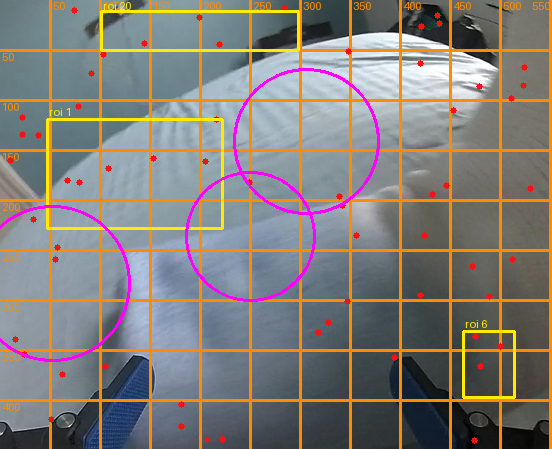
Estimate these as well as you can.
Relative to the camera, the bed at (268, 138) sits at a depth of 0.414 metres.
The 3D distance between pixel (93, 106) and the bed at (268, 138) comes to 1.420 metres.
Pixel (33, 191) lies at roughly 1.356 metres from the camera.
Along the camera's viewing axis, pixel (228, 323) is 0.187 metres out.
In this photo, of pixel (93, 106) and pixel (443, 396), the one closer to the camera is pixel (443, 396).
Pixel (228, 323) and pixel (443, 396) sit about 0.148 metres from each other.
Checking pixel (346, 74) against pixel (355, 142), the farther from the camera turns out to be pixel (346, 74).
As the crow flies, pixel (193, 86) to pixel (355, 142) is 1.385 metres.
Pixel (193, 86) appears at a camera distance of 1.428 metres.
